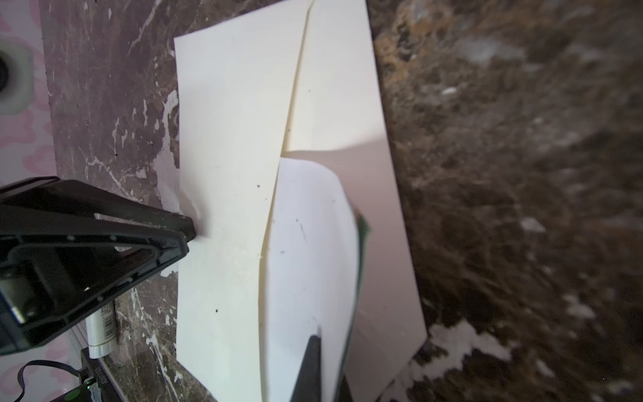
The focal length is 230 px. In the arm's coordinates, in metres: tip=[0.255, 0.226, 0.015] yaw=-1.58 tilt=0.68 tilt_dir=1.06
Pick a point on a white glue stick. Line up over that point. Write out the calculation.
White glue stick: at (101, 323)
Spot straight below the gripper: (324, 323)
Gap right in the image ≈ -0.306 m
Gap up in the image ≈ -0.113 m
Image right, in the arm's axes = (cos(yaw), sin(yaw)) = (cos(-1.58), sin(-1.58)) = (-0.009, -1.000)
Image up, in the arm's axes = (-sin(yaw), cos(yaw)) = (1.000, -0.009)
Move = gap right · image right + gap up · image up = -0.306 · (-0.009, -1.000) + (-0.113) · (1.000, -0.009) = (-0.110, 0.307) m
New position = tip + move = (0.255, 0.226) + (-0.110, 0.307) = (0.145, 0.533) m
Distance to move = √((-0.110)² + 0.307²) = 0.326 m
Already lined up (within 0.02 m)? 0.326 ≥ 0.02, so no
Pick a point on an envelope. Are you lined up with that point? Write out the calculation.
Envelope: at (280, 89)
Spot straight below the gripper: (324, 323)
Gap right in the image ≈ -0.028 m
Gap up in the image ≈ 0.096 m
Image right, in the arm's axes = (cos(yaw), sin(yaw)) = (cos(-1.58), sin(-1.58)) = (-0.009, -1.000)
Image up, in the arm's axes = (-sin(yaw), cos(yaw)) = (1.000, -0.009)
Move = gap right · image right + gap up · image up = -0.028 · (-0.009, -1.000) + 0.096 · (1.000, -0.009) = (0.096, 0.027) m
New position = tip + move = (0.255, 0.226) + (0.096, 0.027) = (0.351, 0.253) m
Distance to move = √(0.096² + 0.027²) = 0.100 m
Lined up (within 0.02 m)? 0.100 ≥ 0.02, so no
